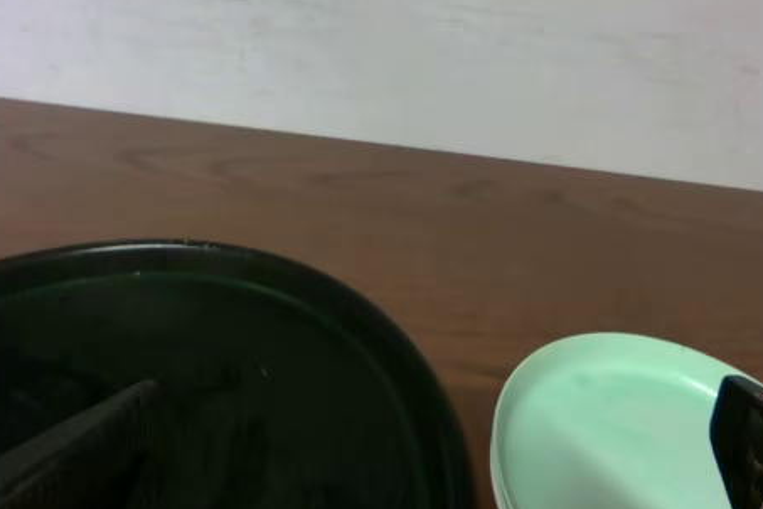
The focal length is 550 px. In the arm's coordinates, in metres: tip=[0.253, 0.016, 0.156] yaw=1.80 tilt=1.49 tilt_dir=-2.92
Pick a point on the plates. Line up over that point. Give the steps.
Plates: pixel (622, 420)
Going straight down, the gripper lands: below the image
Error right in the image ≈ 0.118 m
Error up in the image ≈ 0.146 m
Image right, in the arm's axes = (cos(yaw), sin(yaw)) = (cos(1.80), sin(1.80)) = (-0.227, 0.974)
Image up, in the arm's axes = (-sin(yaw), cos(yaw)) = (-0.974, -0.227)
Move = error right × image right + error up × image up = 0.118 × (-0.227, 0.974) + 0.146 × (-0.974, -0.227) = (-0.169, 0.082) m
New position = tip + move = (0.253, 0.016) + (-0.169, 0.082) = (0.084, 0.098) m
Length of the move = √((-0.169)² + 0.082²) = 0.188 m
Lined up already (within 0.02 m)? 0.188 ≥ 0.02, so no
